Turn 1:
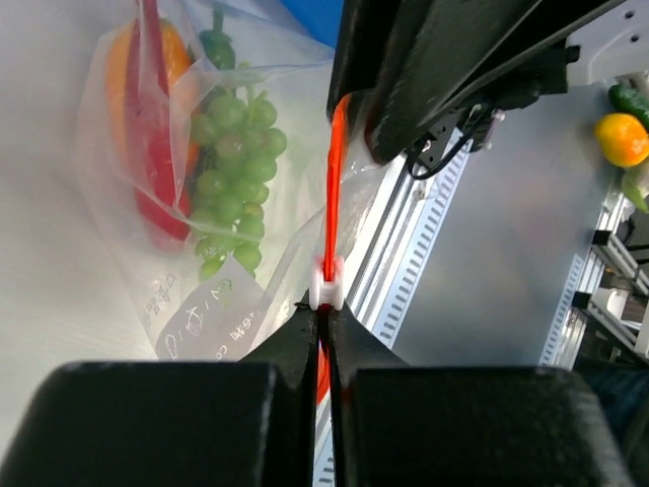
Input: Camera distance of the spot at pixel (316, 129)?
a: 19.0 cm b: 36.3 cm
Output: b
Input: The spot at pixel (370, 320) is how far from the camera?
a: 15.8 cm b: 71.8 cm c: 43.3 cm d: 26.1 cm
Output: c
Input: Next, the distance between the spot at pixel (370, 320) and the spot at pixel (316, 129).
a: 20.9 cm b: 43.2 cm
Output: a
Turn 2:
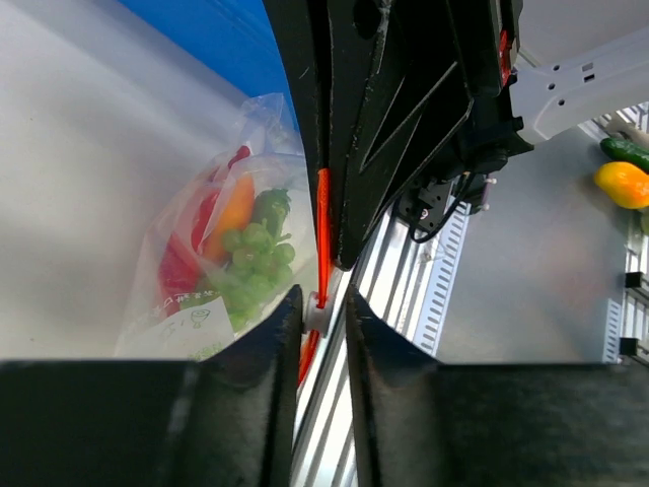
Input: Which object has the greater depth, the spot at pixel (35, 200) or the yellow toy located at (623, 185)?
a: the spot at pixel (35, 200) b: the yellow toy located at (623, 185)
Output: b
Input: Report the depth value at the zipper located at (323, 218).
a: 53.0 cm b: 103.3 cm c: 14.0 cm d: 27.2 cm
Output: c
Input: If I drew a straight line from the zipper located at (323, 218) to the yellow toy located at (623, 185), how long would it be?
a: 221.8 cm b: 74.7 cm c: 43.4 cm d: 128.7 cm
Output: b
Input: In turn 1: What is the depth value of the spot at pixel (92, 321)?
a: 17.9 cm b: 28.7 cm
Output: b
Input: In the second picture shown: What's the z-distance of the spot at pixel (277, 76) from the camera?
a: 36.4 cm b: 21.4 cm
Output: a
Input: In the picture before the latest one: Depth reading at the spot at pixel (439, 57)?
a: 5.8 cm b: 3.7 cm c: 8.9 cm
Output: c
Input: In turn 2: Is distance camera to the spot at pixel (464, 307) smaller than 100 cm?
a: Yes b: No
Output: a
